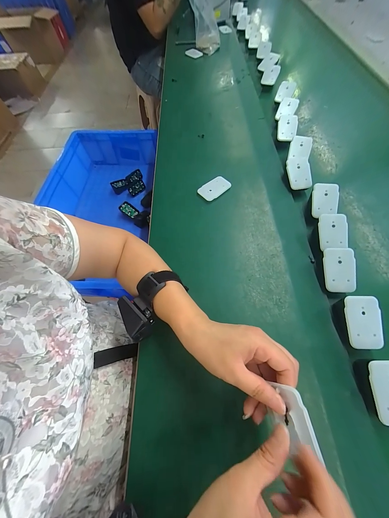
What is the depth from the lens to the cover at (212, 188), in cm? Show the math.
Opposite edges: (202, 197), (226, 180)
Physical size across the view ≈ 6.6 cm
Apparent size = √((226 - 202)² + (197 - 180)²) = 29 px
Focal length ≈ 190 px
Distance from the camera = focal length × physical size / apparent size = 190 × 6.6 / 29 = 43.2 cm
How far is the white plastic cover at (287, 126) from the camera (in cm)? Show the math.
Opposite edges: (287, 114), (287, 141)
Physical size across the view ≈ 6.5 cm
Apparent size = 141 - 114 = 27 px
Distance from the camera = focal length × physical size / apparent size = 190 × 6.5 / 27 = 45.7 cm
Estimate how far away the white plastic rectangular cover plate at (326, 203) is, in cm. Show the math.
Opposite edges: (318, 183), (318, 218)
Physical size across the view ≈ 6.6 cm
Apparent size = 218 - 183 = 35 px
Distance from the camera = focal length × physical size / apparent size = 190 × 6.6 / 35 = 35.8 cm
